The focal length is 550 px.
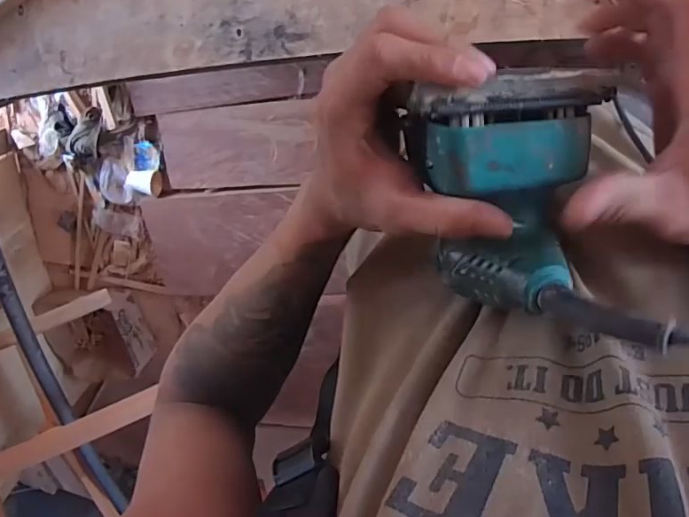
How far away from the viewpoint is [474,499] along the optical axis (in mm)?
205

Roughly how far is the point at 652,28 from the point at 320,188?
0.687ft

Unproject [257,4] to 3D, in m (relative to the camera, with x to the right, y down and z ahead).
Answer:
(-0.105, -0.272, 0.551)

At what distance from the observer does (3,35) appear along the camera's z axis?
60.5 centimetres

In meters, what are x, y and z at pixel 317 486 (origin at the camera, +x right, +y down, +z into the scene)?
(-0.016, 0.110, 0.245)

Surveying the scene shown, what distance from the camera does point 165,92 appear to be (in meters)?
1.409

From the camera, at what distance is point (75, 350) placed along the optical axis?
1839 mm

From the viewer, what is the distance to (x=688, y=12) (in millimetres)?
197

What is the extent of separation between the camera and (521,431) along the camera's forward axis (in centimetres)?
22.8

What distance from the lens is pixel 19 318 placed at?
3.252 feet

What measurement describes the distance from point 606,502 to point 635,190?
0.140 m

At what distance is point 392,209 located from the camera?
270 mm

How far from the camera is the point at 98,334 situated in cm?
180.1

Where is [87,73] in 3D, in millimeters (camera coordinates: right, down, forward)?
(-341, -215, 620)

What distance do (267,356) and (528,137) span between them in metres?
0.244
